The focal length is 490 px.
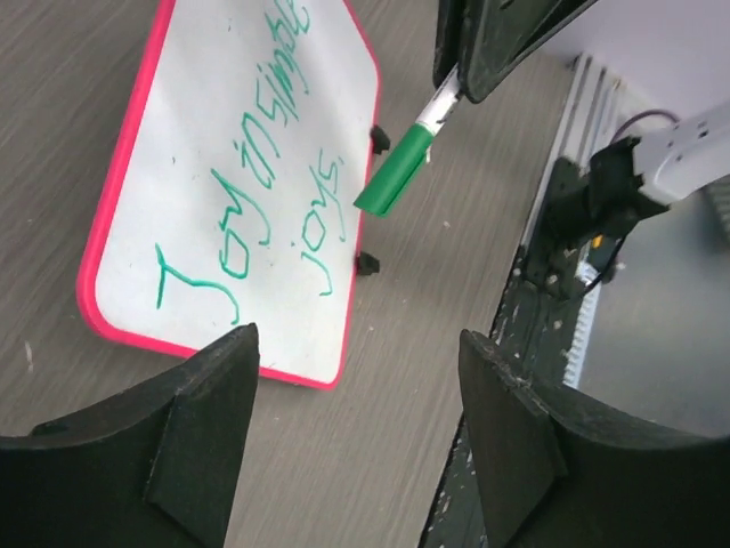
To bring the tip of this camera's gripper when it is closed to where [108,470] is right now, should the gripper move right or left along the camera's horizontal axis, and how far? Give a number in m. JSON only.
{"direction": "left", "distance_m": 0.030}

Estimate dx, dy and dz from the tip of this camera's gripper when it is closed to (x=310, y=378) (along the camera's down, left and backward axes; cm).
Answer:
(6.6, 4.2, -25.2)

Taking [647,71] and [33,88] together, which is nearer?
[33,88]

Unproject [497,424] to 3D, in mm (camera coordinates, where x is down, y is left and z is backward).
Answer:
(32, -28, -104)

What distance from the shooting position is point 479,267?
574mm

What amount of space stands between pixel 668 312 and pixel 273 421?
560mm

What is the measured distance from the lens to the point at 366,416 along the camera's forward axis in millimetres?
474

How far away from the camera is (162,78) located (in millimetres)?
251

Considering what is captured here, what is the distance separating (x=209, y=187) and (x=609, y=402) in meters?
0.53

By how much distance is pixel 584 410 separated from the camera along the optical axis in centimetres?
8.3

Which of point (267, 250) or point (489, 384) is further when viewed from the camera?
point (267, 250)

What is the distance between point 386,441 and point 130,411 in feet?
1.38

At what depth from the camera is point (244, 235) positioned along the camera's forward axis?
0.32 metres

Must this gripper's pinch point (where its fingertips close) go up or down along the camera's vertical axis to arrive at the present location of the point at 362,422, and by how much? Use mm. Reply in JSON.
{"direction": "down", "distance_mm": 124}

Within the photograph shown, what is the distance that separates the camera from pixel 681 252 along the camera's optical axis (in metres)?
0.72

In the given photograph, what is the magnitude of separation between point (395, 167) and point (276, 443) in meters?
0.32

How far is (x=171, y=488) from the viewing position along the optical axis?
82 millimetres

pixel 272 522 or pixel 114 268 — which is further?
pixel 272 522

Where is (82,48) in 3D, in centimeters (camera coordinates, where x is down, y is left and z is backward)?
(-21.1, 26.5, -45.9)

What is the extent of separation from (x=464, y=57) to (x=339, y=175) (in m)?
0.27

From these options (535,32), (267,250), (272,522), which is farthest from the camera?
(272,522)

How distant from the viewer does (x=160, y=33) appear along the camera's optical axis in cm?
24.8

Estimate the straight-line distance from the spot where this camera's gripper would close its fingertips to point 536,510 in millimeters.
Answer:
78

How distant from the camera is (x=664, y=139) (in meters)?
0.48

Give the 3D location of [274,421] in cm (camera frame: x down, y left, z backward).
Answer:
(13.2, 8.1, -44.0)

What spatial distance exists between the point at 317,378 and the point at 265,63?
0.24 meters

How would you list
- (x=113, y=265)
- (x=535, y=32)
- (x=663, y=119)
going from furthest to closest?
(x=663, y=119)
(x=113, y=265)
(x=535, y=32)
